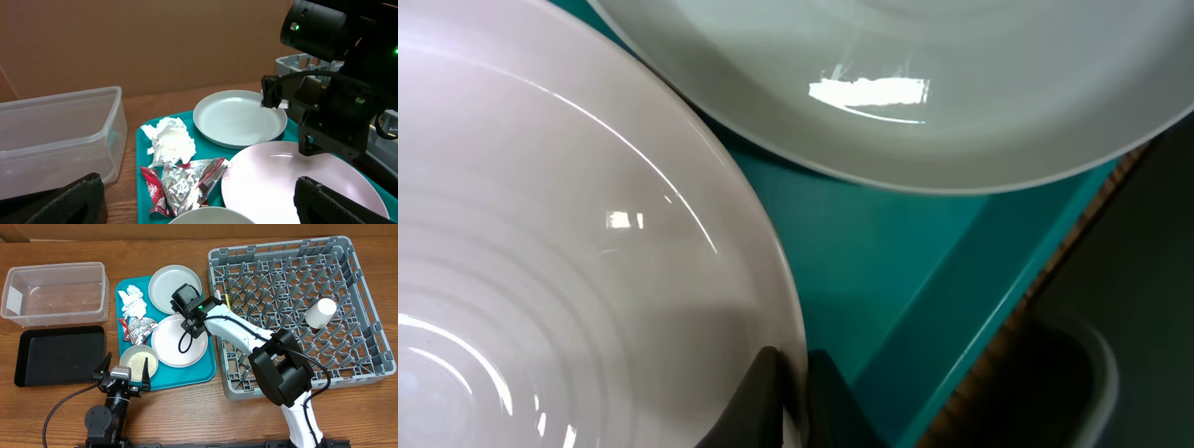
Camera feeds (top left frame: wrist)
I need the distance between the fingertips and the red-and-silver wrapper seen at (183, 186). (in centimeters)
18.3 centimeters.

I need the distance between the fingertips and the grey-blue plate seen at (240, 118). (in centimeters)
36.1 centimeters.

I need the distance between the fingertips and the crumpled napkin seen at (169, 142). (in centimeters)
24.1 centimeters.

